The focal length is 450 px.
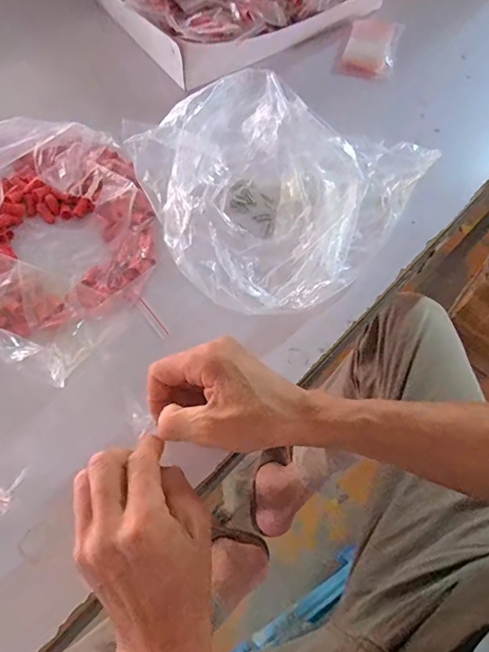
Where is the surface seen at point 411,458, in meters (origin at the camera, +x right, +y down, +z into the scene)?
(0.122, 0.097, 0.331)

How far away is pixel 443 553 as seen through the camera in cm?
43.2

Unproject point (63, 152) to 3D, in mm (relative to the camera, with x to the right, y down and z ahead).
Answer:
(-181, -174, 454)

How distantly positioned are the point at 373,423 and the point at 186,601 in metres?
0.165

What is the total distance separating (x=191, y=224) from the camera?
1.228 ft

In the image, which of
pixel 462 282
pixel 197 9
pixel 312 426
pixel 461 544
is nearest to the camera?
pixel 312 426

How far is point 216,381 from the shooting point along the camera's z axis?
0.309 meters

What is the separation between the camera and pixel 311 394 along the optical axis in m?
0.319

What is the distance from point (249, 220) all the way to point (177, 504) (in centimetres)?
29.8

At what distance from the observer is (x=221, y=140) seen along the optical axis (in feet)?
1.524

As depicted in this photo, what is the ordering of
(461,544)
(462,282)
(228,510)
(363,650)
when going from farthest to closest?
(462,282)
(228,510)
(461,544)
(363,650)

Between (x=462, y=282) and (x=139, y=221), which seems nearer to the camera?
(x=139, y=221)

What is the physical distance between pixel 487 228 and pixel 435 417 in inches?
41.15

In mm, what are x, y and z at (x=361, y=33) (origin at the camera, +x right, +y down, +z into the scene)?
(162, -405, 627)

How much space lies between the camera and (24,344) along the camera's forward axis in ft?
1.200

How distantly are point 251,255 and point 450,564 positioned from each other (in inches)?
13.68

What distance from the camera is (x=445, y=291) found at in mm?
1330

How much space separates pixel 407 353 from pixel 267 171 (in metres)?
0.291

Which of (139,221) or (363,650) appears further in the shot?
(139,221)

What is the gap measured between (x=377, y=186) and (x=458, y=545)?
0.379m

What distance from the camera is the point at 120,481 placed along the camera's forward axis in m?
0.289

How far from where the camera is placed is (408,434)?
31.7 cm

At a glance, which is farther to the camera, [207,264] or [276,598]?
[276,598]
